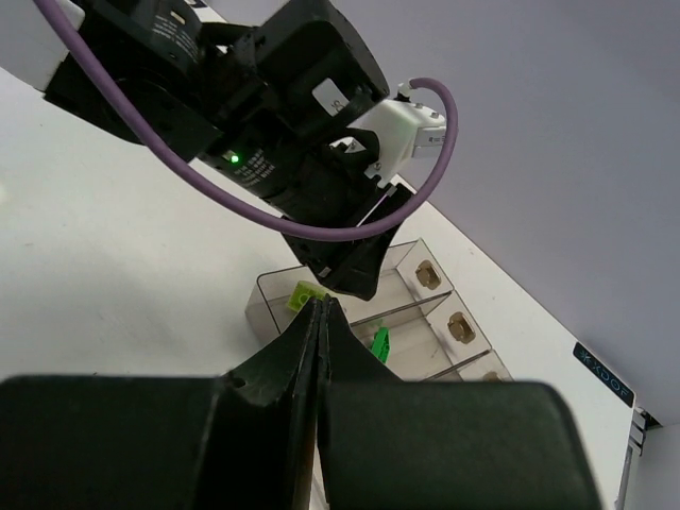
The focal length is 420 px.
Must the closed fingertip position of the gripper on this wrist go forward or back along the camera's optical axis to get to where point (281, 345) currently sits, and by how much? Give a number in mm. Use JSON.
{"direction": "back", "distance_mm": 52}

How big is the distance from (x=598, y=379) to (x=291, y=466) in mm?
682

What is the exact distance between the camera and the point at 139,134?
19.0 centimetres

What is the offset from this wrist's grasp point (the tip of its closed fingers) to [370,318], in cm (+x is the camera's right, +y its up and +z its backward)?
(3.7, -4.3, -28.4)

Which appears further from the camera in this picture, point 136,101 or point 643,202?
point 643,202

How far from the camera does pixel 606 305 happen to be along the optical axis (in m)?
0.589

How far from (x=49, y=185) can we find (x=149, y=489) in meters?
0.521

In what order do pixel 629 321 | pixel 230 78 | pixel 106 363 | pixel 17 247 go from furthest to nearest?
1. pixel 629 321
2. pixel 17 247
3. pixel 106 363
4. pixel 230 78

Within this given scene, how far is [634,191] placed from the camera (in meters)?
0.503

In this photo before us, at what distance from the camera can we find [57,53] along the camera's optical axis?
0.183 meters

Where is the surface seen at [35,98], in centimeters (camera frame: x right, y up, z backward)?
(-37.1, 19.8, -50.1)

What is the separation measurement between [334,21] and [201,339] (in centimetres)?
31.5

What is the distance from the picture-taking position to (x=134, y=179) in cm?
49.0

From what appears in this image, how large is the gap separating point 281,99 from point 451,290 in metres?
0.340

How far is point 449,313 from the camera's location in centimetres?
50.7

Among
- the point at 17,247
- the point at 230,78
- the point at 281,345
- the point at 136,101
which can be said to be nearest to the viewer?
the point at 281,345

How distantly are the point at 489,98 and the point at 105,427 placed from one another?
0.614 meters

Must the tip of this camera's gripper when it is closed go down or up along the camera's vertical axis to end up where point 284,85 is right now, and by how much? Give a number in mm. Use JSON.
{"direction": "up", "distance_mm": 112}

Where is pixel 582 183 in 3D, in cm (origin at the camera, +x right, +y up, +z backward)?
(31.4, 10.1, -53.4)

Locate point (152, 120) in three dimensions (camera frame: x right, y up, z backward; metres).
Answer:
(-0.097, 0.072, -0.213)

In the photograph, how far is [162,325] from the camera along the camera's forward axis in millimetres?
405

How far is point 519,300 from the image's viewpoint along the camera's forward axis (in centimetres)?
63.6

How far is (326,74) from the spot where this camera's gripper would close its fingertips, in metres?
0.136

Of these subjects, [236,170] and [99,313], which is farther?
[99,313]

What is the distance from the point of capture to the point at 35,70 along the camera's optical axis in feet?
0.614

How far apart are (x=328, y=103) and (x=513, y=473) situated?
0.745 feet

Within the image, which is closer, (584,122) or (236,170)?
(236,170)
